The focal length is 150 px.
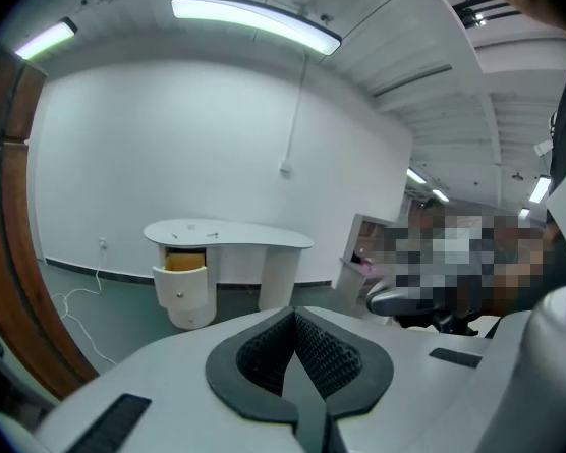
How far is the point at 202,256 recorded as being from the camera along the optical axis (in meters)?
0.900

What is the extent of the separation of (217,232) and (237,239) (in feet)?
0.565

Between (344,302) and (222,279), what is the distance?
1.433 meters

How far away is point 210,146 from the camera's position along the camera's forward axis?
117.5 cm

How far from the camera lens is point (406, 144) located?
5.716 feet

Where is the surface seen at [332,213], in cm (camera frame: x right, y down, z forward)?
(54.6, -14.9, 165.4)

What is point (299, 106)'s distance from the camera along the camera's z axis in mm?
1266

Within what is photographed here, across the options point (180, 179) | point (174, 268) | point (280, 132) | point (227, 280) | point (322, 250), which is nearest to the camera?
point (174, 268)

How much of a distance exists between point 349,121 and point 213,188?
1.579m

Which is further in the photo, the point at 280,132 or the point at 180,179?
the point at 280,132

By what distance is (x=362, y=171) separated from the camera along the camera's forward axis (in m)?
1.640

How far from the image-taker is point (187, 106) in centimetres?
102.0

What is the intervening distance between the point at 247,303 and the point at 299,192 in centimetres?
121.4

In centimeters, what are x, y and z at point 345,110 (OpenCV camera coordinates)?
(66.9, -127.8, 138.8)

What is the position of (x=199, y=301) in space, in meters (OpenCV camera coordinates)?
(-0.416, 0.367, 0.659)

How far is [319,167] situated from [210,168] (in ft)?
3.360

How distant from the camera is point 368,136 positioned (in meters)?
1.542

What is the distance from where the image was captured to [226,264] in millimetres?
1472

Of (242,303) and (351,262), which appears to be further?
(351,262)

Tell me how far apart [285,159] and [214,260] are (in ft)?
3.452

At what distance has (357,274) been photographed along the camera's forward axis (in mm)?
1605

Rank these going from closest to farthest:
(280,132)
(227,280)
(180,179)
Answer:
(180,179) → (280,132) → (227,280)
